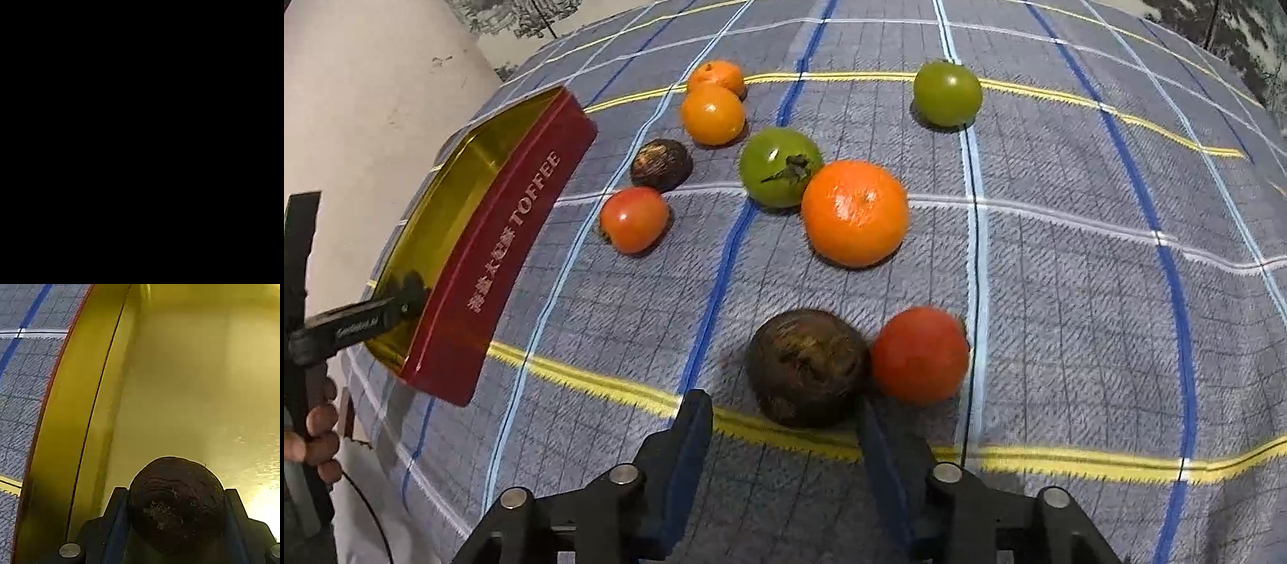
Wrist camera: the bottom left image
From this vantage point, how far off is the dark brown round fruit at (178, 502) (centimetres)?
10.2
How wide is the dark brown round fruit at (178, 502), so I know how far to open the claw (centimetres)?
3.8
